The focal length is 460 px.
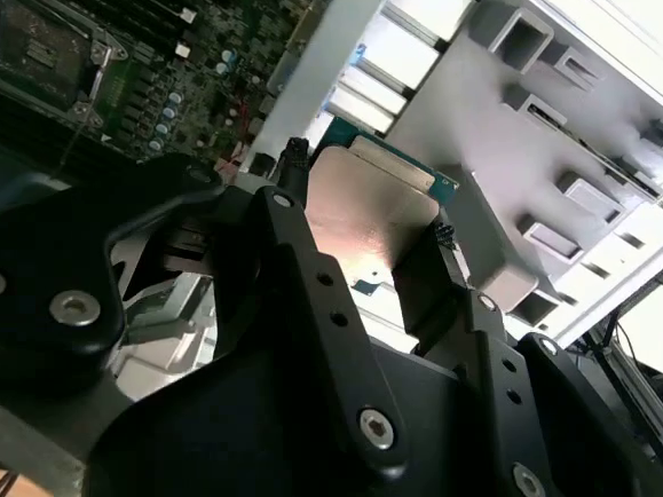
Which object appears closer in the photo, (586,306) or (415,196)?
(415,196)

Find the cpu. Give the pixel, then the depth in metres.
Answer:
(369, 223), 0.145 metres

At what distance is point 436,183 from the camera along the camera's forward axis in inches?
5.50

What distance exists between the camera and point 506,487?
0.211 ft

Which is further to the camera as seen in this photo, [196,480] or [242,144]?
[242,144]

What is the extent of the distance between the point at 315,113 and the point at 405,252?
68 mm

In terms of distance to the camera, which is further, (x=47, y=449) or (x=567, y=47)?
(x=567, y=47)

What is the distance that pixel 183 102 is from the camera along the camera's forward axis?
1.059ft

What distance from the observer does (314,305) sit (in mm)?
78

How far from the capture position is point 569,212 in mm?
386

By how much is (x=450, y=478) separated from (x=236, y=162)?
281 mm

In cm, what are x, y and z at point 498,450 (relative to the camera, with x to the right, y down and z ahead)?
(2.6, 3.1, 7.0)

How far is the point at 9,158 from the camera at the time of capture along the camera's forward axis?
13.51 inches

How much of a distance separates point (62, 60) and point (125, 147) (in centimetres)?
7.0

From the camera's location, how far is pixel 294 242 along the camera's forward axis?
95 millimetres

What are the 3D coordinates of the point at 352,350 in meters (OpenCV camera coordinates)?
(0.003, 0.016, 0.073)

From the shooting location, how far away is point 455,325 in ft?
0.38

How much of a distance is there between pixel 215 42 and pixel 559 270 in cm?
35.1
